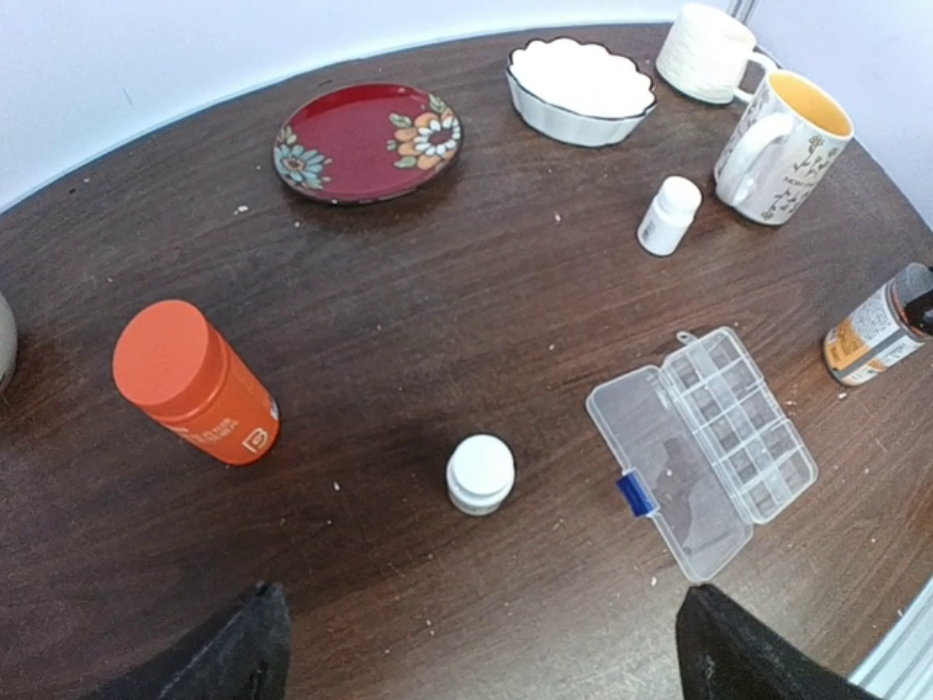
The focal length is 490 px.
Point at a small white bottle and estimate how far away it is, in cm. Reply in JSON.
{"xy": [480, 473], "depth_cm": 22.2}
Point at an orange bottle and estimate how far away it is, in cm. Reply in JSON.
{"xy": [194, 382], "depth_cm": 18.3}
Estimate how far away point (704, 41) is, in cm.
40.0
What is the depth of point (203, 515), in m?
0.256
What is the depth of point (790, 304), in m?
0.353
